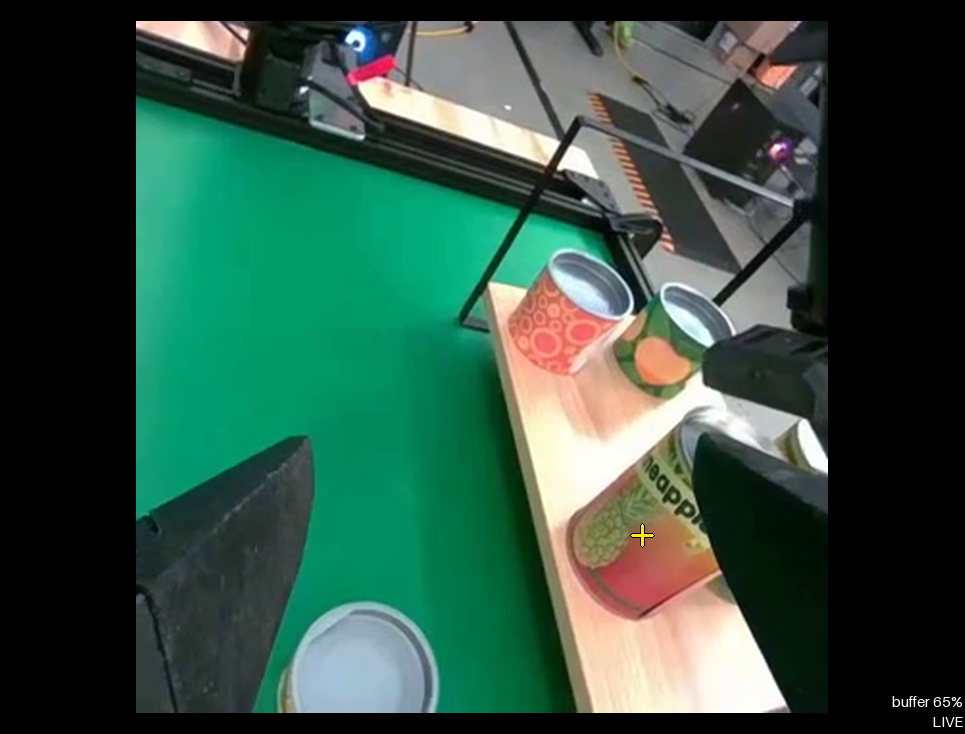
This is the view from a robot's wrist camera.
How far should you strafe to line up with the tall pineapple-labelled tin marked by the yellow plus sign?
76 mm to the right
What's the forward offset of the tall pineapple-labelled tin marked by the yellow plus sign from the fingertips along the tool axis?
~156 mm
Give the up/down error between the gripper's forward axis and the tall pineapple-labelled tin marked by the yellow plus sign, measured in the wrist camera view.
125 mm down
